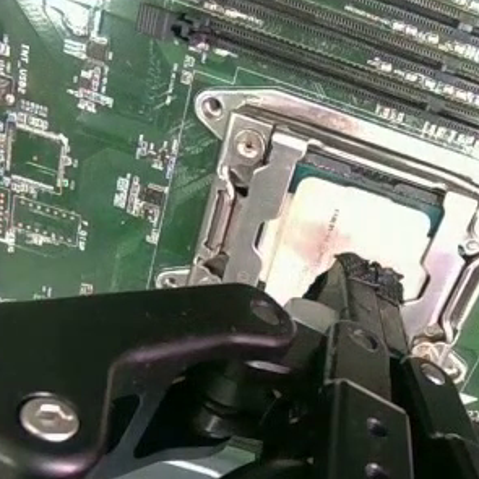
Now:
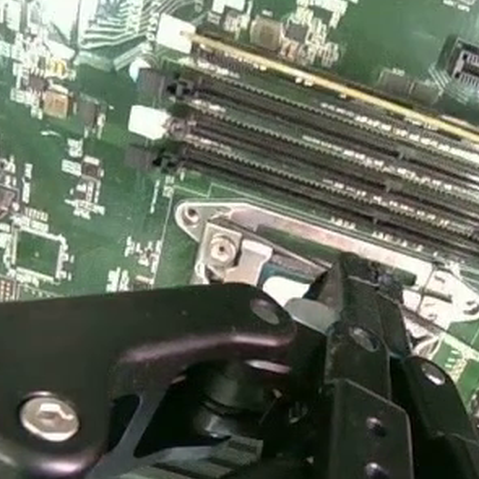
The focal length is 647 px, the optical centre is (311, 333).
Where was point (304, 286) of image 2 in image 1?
[343, 189]
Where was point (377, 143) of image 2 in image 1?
[433, 12]
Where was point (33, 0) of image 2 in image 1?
out of view
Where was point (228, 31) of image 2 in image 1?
out of view
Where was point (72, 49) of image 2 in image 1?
out of view
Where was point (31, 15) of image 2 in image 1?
out of view
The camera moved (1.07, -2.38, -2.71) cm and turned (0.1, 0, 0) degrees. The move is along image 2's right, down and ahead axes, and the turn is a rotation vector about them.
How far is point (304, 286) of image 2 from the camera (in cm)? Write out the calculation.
Match in image 1: (343, 189)
Lens distortion: small
Without the rotation = (343, 189) rotated by (-0.1, 0, 0) degrees = (343, 190)
Parallax in y = 190 - 286 = -96 px
Pixels from centre = 190 - 333 = -143 px
Depth = (focal length · move down - pixels from centre · move ahead) / parallax = (647 · (-2.38) - (-143) · (-2.71)) / (-96) = (-1539.86 - 387.53) / (-96) = -1927.39 / (-96) = 20.1 cm
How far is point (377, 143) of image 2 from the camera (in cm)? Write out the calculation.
Match in image 1: (433, 12)
Lens distortion: small
Without the rotation = (433, 12) rotated by (-0.1, 0, 0) degrees = (433, 13)
Parallax in y = 13 - 143 = -130 px
Pixels from centre = 13 - 333 = -320 px
Depth = (focal length · move down - pixels from centre · move ahead) / parallax = (647 · (-2.38) - (-320) · (-2.71)) / (-130) = (-1539.86 - 867.2) / (-130) = -2407.06 / (-130) = 18.5 cm
